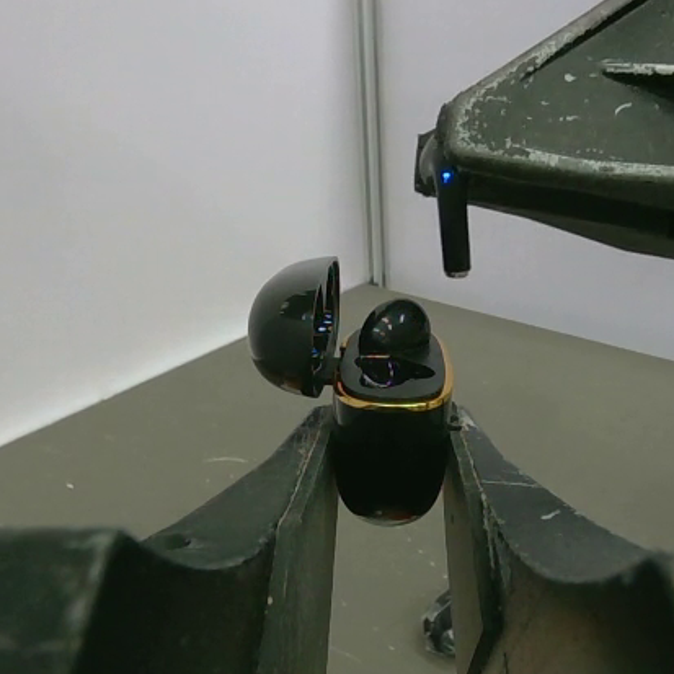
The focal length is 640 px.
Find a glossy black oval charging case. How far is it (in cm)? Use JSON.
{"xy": [390, 381], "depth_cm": 11.4}
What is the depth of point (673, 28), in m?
0.127
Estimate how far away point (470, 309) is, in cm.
97.0
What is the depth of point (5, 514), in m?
0.529
